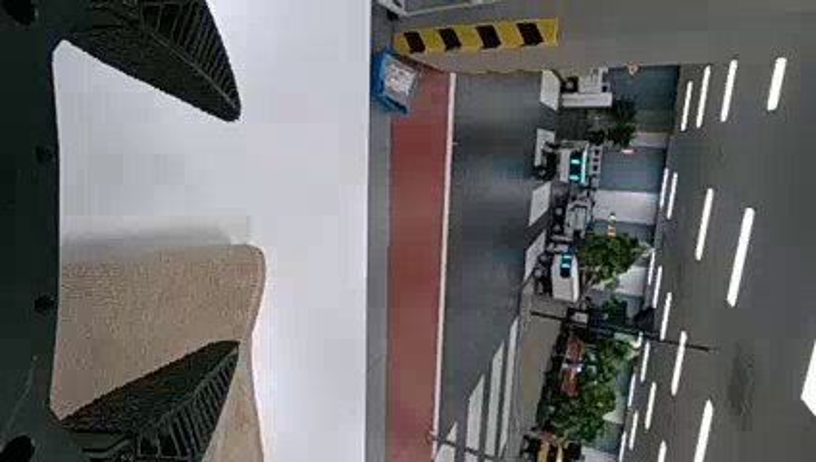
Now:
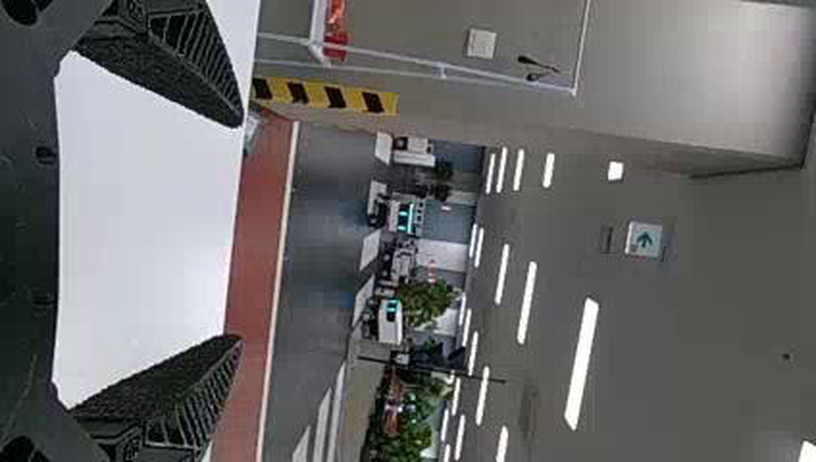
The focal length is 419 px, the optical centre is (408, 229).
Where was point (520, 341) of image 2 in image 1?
[731, 303]
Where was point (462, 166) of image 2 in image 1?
[648, 103]
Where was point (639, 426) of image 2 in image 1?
out of view
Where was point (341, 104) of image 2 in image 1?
[495, 43]
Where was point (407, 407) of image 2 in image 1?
[586, 367]
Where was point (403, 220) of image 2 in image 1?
[575, 169]
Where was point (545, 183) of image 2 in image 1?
[770, 105]
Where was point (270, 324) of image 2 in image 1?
[440, 276]
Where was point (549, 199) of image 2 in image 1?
[775, 125]
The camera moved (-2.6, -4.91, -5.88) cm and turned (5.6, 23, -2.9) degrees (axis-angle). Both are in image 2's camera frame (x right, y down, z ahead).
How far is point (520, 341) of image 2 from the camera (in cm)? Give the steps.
Same point in image 1: (731, 303)
Lens distortion: small
Without the rotation = (731, 303) rotated by (-5.6, -23, 2.9) degrees = (517, 339)
Parallax in x = 517 - 520 = -3 px, too small to triangulate
Depth by eye ≈ 645.4 cm
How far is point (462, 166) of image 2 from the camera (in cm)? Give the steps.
Same point in image 1: (648, 103)
Lens distortion: small
Without the rotation = (648, 103) rotated by (-5.6, -23, 2.9) degrees = (459, 166)
Parallax in x = 459 - 462 = -3 px, too small to triangulate
Depth by eye ≈ 1207.9 cm
